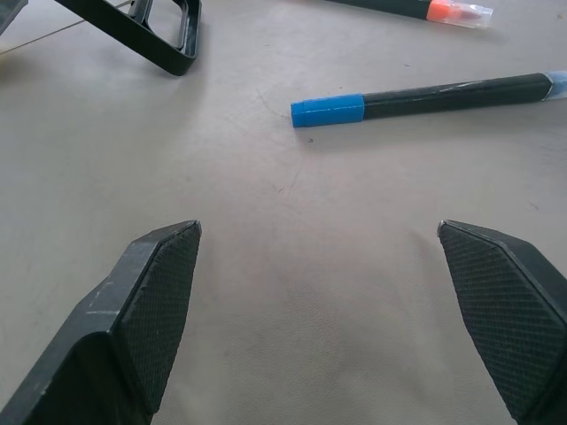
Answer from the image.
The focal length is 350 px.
(1) What's the 3D distance pixel <217, 136> to the blue cap @ <327, 111>?
Solution: They're about 5.1 cm apart.
(2) What's the 3D distance pixel <434, 19> to pixel <479, 243>?
Solution: They're about 17.6 cm apart.
(3) What's the 3D distance pixel <361, 230> to pixel <429, 383>?
Solution: They're about 5.2 cm apart.
(4) What's the 3D distance pixel <506, 282> to pixel <267, 302>?
Solution: They're about 6.7 cm apart.
(5) What distance separates pixel <267, 302> from the camera?
Solution: About 11.2 cm.
(6) Which sits closer to the camera, the blue cap @ <327, 111> or pixel <361, 230>, in this frame?
Solution: That's pixel <361, 230>.
(7) Which one is closer to the lens, pixel <479, 243> or pixel <217, 136>, in this image?
Solution: Pixel <479, 243> is nearer the lens.
